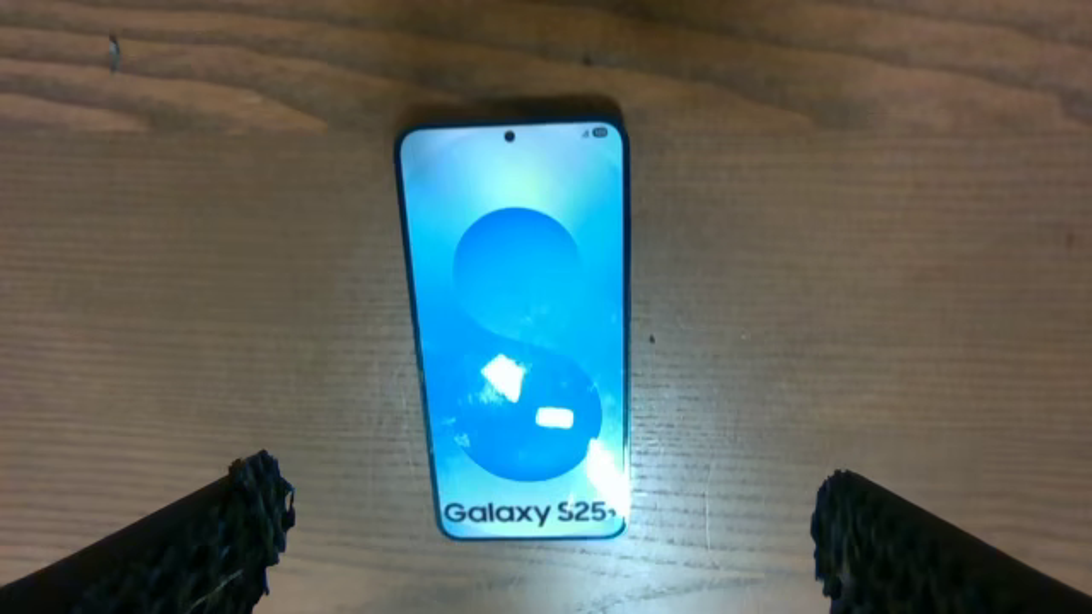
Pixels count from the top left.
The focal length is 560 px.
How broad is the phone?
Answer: roughly 7cm
